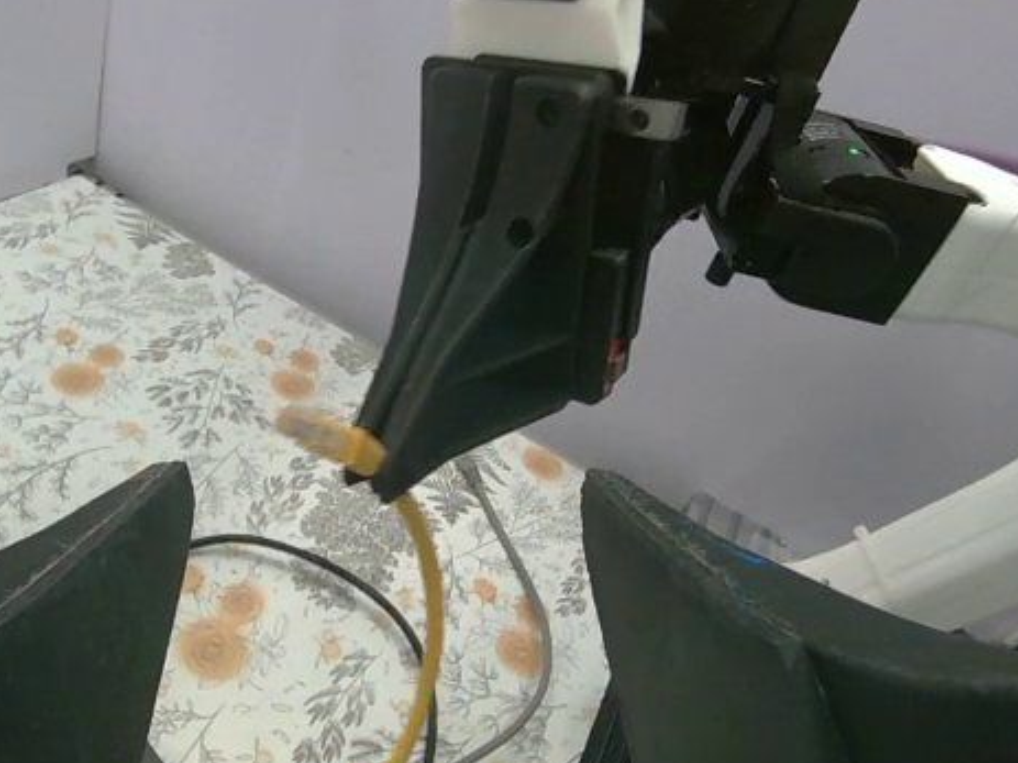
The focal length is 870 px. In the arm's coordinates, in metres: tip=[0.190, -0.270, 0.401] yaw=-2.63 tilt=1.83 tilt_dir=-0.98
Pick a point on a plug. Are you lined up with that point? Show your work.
Plug: at (328, 436)
Where the gripper would land if it went straight down: below the image
Offset right in the image ≈ -0.004 m
Offset up in the image ≈ 0.050 m
Image right, in the arm's axes = (cos(yaw), sin(yaw)) = (cos(-2.63), sin(-2.63)) = (-0.872, -0.490)
Image up, in the arm's axes = (-sin(yaw), cos(yaw)) = (0.490, -0.872)
Move = offset right × image right + offset up × image up = -0.004 × (-0.872, -0.490) + 0.050 × (0.490, -0.872) = (0.028, -0.042) m
Goal = tip + move = (0.190, -0.270) + (0.028, -0.042) = (0.218, -0.312) m
Distance to move = √(0.028² + (-0.042)²) = 0.050 m
Lined up (within 0.02 m)? 0.050 ≥ 0.02, so no
